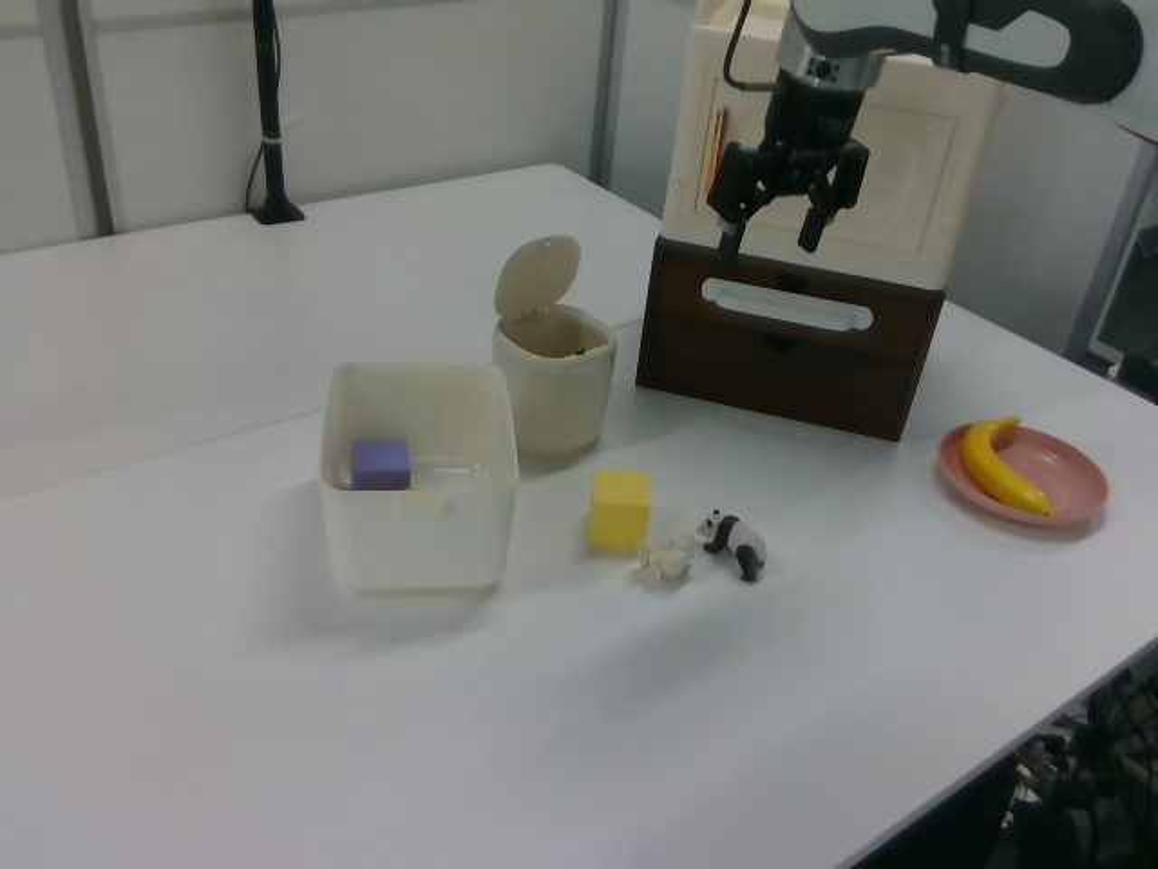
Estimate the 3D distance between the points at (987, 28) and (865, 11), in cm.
8.7
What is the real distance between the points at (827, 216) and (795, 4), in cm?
27.8
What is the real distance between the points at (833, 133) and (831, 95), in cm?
3.3
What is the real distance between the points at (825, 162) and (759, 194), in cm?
6.9
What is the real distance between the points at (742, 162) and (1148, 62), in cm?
35.7
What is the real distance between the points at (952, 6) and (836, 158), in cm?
29.4
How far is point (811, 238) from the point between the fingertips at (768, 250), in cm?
4.5
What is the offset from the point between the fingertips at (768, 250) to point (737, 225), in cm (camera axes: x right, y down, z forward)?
-3.5, -1.5, -4.7
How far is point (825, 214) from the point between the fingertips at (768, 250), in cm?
6.1
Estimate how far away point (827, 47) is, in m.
0.77
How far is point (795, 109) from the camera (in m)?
0.91
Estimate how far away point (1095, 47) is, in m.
0.63
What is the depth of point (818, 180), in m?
0.97
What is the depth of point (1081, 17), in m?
0.63
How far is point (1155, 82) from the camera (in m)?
0.63
